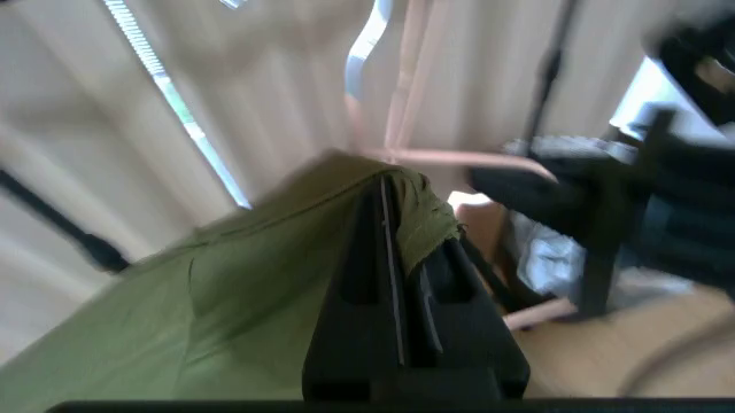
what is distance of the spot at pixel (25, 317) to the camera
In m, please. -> 0.805 meters
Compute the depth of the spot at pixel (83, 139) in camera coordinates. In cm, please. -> 62.2 centimeters
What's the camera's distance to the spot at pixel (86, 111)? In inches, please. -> 23.4 inches
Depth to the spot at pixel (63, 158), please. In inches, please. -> 24.8 inches
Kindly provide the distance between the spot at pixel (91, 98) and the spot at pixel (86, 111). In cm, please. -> 2.6 centimeters
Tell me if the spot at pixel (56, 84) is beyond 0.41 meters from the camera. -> Yes
